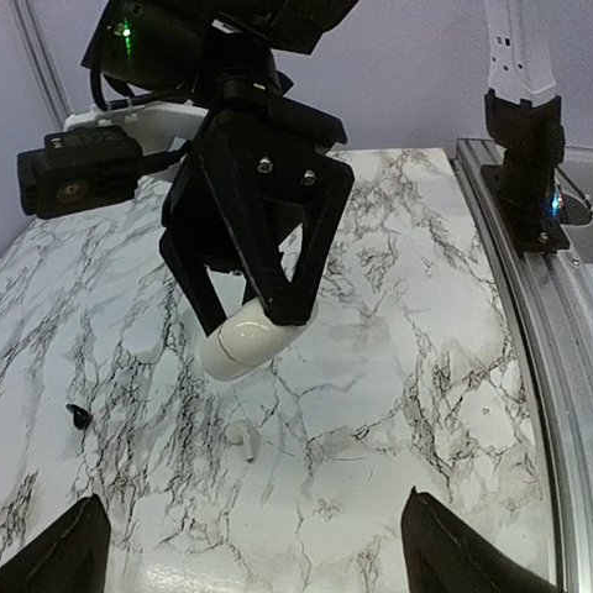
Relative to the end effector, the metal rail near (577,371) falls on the right.
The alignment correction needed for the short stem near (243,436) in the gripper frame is 0.6 centimeters left and 11.9 centimeters down.
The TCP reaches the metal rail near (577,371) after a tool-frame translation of 26.5 centimeters right, 7.3 centimeters down and 15.8 centimeters forward.
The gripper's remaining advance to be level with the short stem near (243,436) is 16.1 centimeters.
